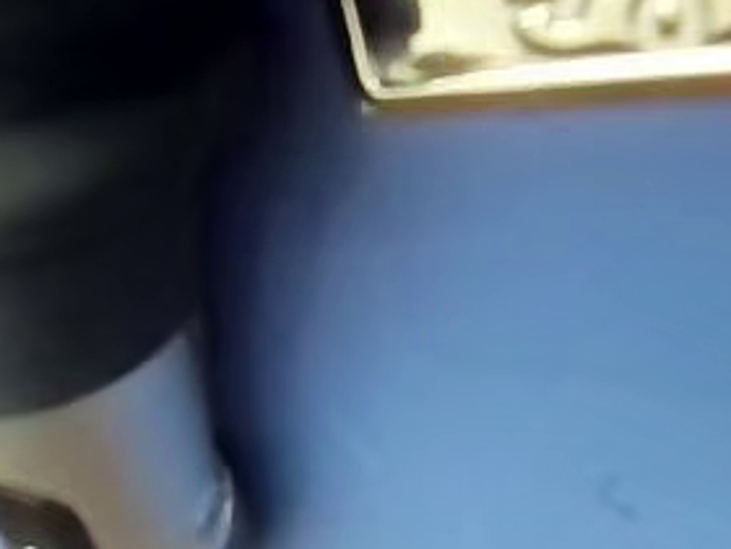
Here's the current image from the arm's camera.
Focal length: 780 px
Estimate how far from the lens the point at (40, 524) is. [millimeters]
104 millimeters.

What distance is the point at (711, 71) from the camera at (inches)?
2.6 inches.

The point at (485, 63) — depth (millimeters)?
72 millimeters.

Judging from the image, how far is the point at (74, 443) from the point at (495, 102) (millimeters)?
64 millimeters.

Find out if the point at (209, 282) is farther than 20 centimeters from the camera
Nope.

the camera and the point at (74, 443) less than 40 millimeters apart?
Nope.

